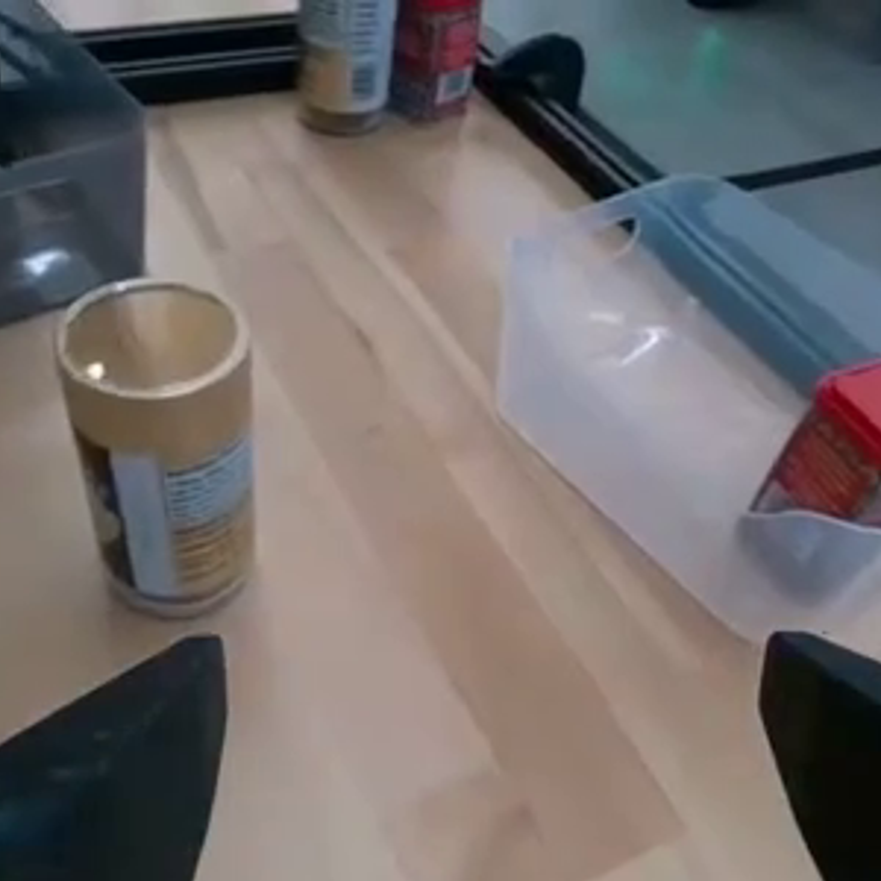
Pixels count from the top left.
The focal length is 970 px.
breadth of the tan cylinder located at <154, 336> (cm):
5
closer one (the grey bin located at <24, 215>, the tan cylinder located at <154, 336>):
tan cylinder
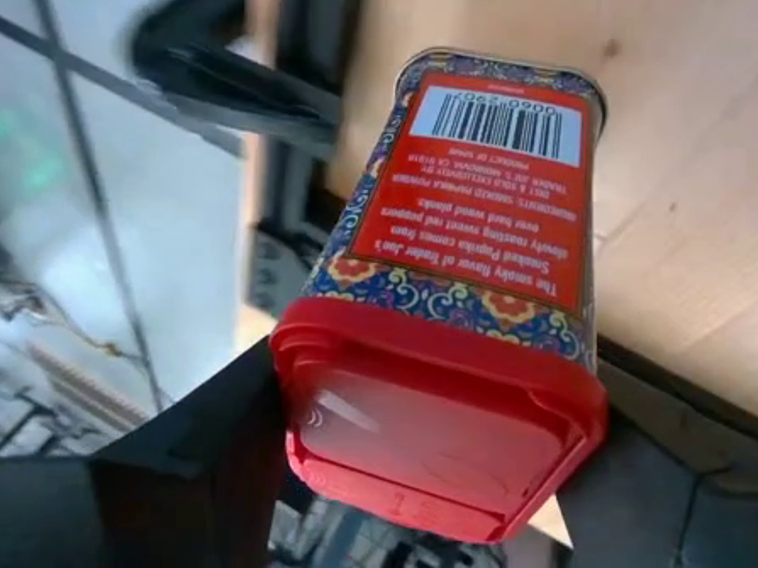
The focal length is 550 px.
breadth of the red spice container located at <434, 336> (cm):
4
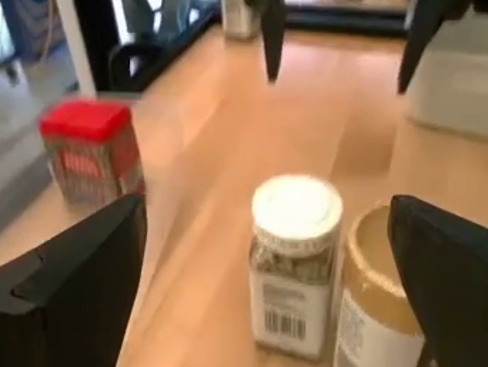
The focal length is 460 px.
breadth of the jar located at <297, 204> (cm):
4
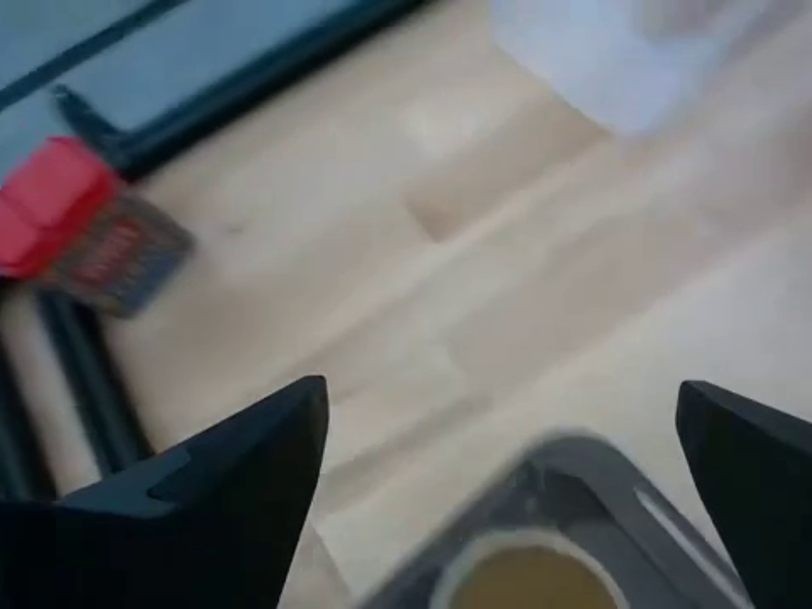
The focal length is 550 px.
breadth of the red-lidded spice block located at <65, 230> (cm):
6
